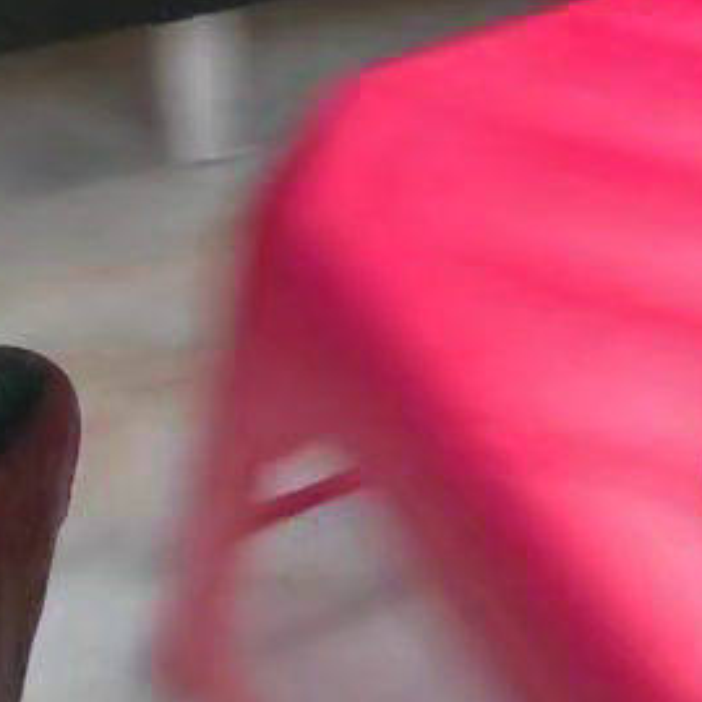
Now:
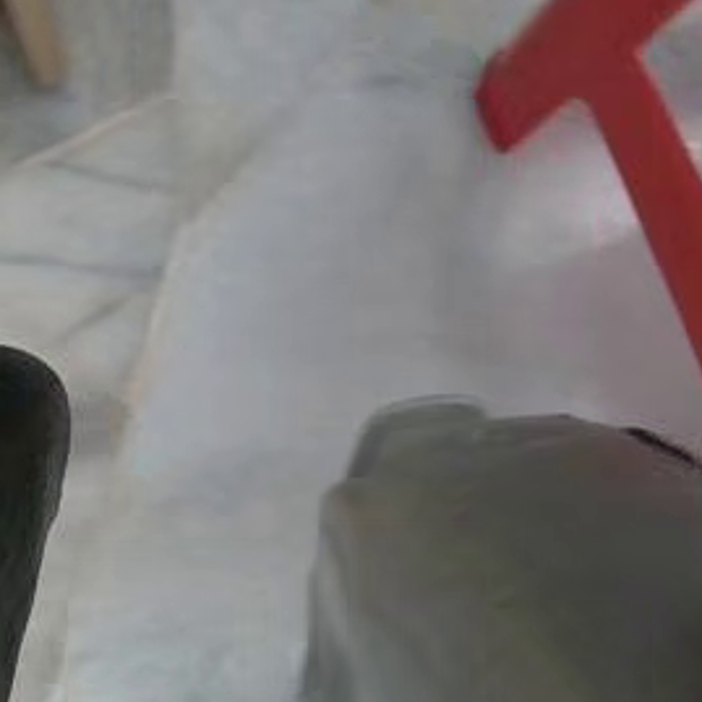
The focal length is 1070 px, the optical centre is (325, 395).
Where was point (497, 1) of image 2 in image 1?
[161, 511]
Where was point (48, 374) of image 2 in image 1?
on the gripper
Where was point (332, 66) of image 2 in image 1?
hidden
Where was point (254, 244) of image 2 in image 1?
out of view
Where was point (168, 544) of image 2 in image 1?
out of view
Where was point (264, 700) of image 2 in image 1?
out of view
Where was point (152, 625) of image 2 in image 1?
out of view
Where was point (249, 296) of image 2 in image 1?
out of view
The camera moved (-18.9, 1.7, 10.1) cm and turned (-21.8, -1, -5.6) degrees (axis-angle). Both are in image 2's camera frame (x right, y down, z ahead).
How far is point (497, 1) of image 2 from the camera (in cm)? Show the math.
Match in image 1: (161, 511)
Lens distortion: small
Without the rotation = (161, 511) rotated by (21.8, 1, 5.6) degrees = (185, 80)
Disparity in x = 185 - 497 = -312 px
Pixels from centre = 185 - 325 = -140 px
Depth = (focal length · move right - pixels from centre · move ahead) / disparity = (1070 · (-18.9) - (-140) · 10.1) / (-312) = (-20223 - (-1414)) / (-312) = -18809 / (-312) = 60.3 cm
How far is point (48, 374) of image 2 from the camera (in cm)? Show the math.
Match in image 1: it moves with the camera, so can't triangulate
Depth ≈ 10.1 cm
